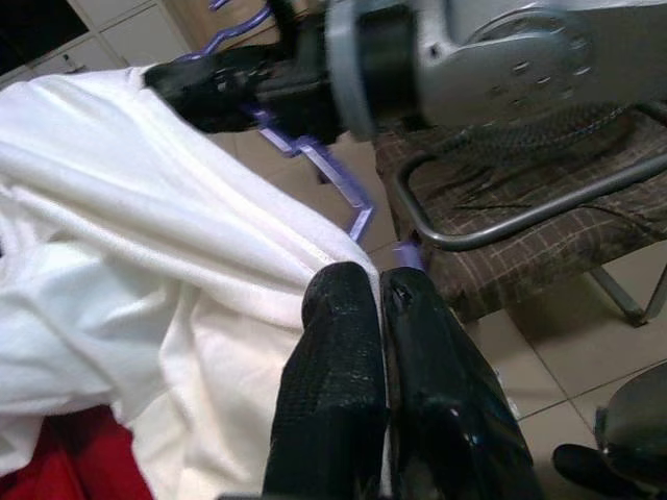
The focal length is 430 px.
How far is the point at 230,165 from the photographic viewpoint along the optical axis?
16.1 centimetres

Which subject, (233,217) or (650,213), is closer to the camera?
(233,217)

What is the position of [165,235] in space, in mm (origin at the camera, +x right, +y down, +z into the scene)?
(-60, -5, 146)

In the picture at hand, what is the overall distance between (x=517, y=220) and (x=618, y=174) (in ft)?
0.568

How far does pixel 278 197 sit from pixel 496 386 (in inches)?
3.50

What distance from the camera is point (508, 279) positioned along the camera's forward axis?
25.77 inches

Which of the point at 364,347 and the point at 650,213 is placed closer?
the point at 364,347

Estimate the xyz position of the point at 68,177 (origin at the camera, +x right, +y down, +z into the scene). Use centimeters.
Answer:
(-10.7, -2.9, 16.7)

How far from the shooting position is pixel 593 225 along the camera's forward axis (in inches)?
25.59

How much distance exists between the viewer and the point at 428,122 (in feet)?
0.669

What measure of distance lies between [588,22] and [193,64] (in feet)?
0.586

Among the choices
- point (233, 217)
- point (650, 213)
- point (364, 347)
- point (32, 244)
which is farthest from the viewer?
point (650, 213)

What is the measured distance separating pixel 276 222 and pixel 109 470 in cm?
18.9

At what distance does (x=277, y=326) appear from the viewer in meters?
0.122

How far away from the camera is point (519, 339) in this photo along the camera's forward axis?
953 mm

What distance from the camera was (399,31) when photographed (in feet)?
0.592

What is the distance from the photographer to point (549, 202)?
0.657m

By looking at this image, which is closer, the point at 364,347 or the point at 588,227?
the point at 364,347

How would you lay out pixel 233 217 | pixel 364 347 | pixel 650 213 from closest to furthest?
pixel 364 347 < pixel 233 217 < pixel 650 213

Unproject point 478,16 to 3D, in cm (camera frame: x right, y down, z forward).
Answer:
(5.4, -9.0, 16.3)

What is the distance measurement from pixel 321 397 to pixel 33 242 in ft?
0.571

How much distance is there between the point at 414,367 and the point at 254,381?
0.073 metres

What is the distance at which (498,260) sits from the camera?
0.655m
